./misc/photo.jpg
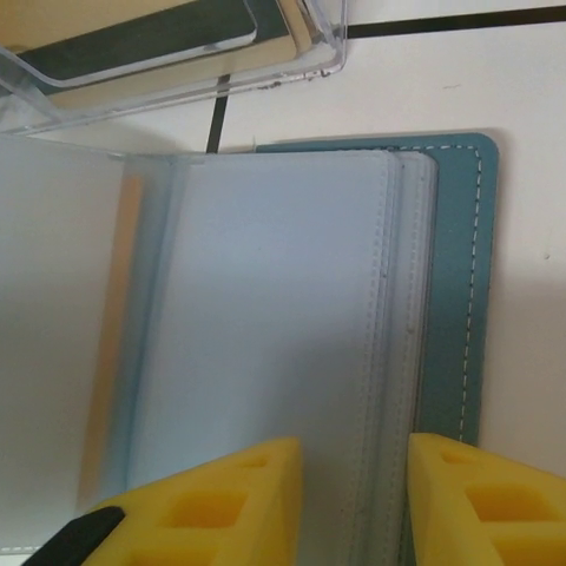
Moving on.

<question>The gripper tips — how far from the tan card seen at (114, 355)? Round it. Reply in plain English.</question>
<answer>Roughly 6 centimeters.</answer>
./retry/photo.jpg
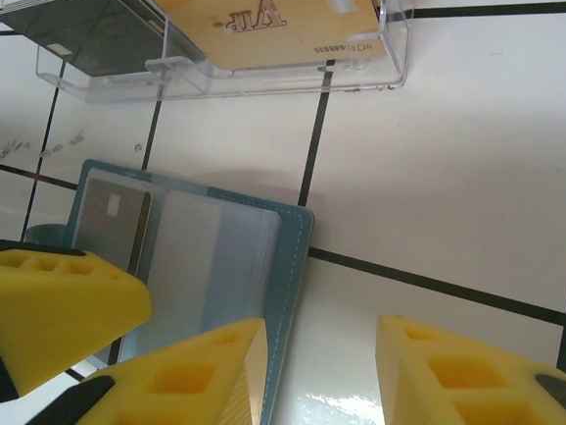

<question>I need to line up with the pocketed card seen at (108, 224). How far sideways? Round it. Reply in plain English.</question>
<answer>Just about 11 centimeters left.</answer>
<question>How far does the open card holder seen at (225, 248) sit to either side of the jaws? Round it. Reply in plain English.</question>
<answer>About 4 centimeters left, I think.</answer>
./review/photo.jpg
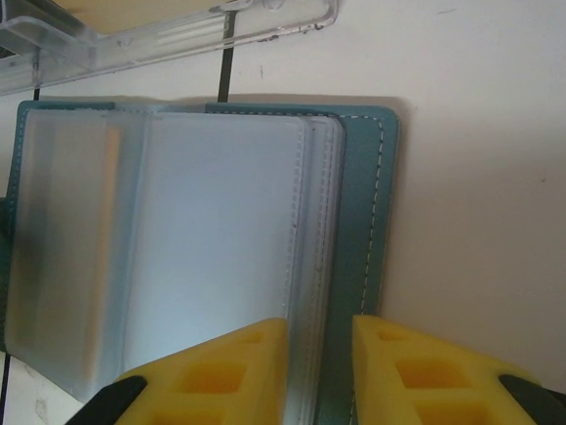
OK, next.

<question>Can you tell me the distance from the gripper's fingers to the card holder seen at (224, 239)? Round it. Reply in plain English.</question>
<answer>It measures 4 centimeters.</answer>
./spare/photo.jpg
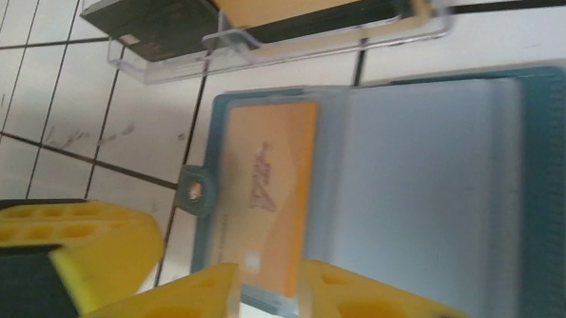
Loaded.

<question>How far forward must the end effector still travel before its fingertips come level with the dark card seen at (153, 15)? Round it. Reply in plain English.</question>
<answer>14 centimeters along the approach axis.</answer>
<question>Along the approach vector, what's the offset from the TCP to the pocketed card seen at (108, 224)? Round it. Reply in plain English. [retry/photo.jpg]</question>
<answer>Something like 10 centimeters.</answer>
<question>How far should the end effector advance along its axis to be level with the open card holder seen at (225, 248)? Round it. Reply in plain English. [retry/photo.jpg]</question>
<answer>I'd say 7 centimeters.</answer>
